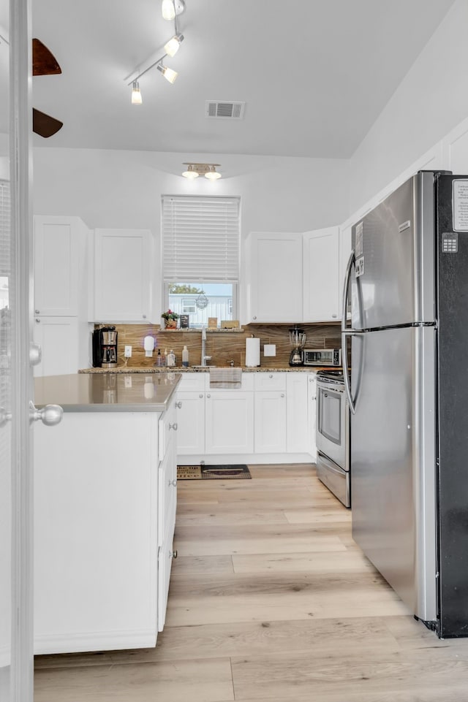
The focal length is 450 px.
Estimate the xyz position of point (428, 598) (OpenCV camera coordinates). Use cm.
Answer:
(74, 94, 171)

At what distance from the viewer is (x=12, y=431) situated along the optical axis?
2.62 feet

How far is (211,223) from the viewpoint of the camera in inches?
192

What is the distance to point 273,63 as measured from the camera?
3252 mm

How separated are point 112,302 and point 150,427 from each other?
9.92ft

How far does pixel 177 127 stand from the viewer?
13.7 feet

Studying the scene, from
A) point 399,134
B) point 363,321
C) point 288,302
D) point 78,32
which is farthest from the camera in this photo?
point 288,302

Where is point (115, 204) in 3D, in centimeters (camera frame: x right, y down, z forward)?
(-124, -152, 470)

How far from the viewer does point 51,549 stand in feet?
4.96

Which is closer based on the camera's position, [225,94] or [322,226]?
[225,94]

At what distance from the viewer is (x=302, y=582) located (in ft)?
6.85

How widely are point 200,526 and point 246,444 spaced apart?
1.48m

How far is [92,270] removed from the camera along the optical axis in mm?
4312

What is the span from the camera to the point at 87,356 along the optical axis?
14.1 ft

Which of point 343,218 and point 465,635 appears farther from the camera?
point 343,218

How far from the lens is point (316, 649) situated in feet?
5.32

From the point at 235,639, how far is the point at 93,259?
3542 millimetres

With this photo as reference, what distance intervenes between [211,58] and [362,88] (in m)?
1.23

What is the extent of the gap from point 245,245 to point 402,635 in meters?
3.73

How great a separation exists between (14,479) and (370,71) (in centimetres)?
370

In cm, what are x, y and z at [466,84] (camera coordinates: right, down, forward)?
(138, -158, 268)

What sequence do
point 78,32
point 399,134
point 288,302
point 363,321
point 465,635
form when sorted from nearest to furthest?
point 465,635 → point 363,321 → point 78,32 → point 399,134 → point 288,302

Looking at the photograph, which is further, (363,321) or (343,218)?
(343,218)
